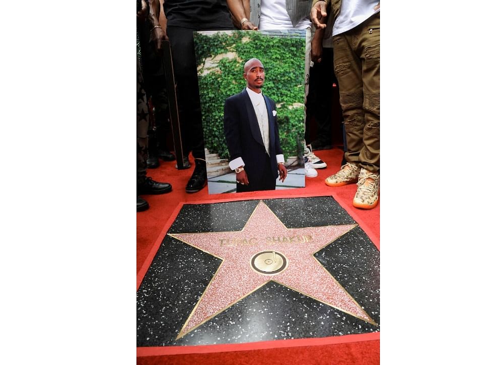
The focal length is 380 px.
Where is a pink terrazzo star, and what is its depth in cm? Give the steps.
Pixel: (250, 279)
Endpoints: (170, 235), (353, 226)
Span in pixels = sqrt((353 - 170)^2 + (235 - 226)^2) = 183 px
True span ≈ 74.9 cm
Distance = focal length * true span / span in pixels = 380 * 74.9 / 183 = 155.5 cm
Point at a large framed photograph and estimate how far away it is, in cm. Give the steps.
Pixel: (273, 85)
Endpoints: (250, 30), (255, 185)
Span in pixels = sqrt((255 - 250)^2 + (185 - 30)^2) = 155 px
True span ≈ 94.7 cm
Distance = focal length * true span / span in pixels = 380 * 94.7 / 155 = 232.2 cm
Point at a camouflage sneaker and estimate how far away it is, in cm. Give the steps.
Pixel: (367, 190)
Endpoints: (364, 208), (369, 171)
Span in pixels = sqrt((369 - 364)^2 + (208 - 171)^2) = 37 px
True span ≈ 21.5 cm
Distance = focal length * true span / span in pixels = 380 * 21.5 / 37 = 220.8 cm
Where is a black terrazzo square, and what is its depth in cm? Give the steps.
Pixel: (267, 299)
Endpoints: (137, 293), (378, 266)
Span in pixels = sqrt((378 - 137)^2 + (293 - 266)^2) = 243 px
True span ≈ 90.8 cm
Distance = focal length * true span / span in pixels = 380 * 90.8 / 243 = 142.0 cm
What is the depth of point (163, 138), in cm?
299.3
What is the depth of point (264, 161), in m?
2.380
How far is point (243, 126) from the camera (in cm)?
234.1
